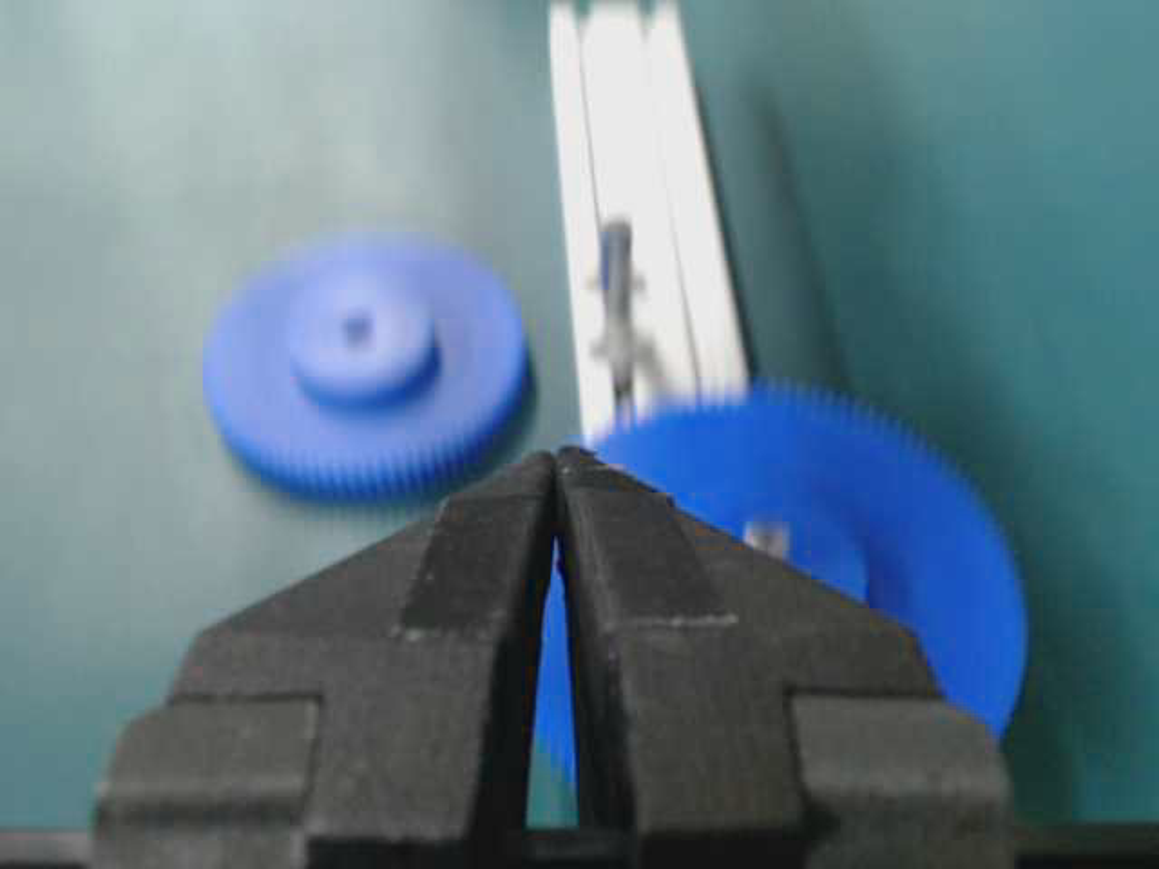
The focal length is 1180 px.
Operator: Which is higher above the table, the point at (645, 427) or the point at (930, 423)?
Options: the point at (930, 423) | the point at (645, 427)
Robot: the point at (645, 427)
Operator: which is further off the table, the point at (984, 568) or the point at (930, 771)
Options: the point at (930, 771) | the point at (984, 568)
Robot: the point at (930, 771)
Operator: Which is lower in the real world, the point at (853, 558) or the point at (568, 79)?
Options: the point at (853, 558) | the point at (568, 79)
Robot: the point at (568, 79)
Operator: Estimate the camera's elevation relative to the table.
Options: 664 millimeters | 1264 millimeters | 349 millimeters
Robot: 349 millimeters
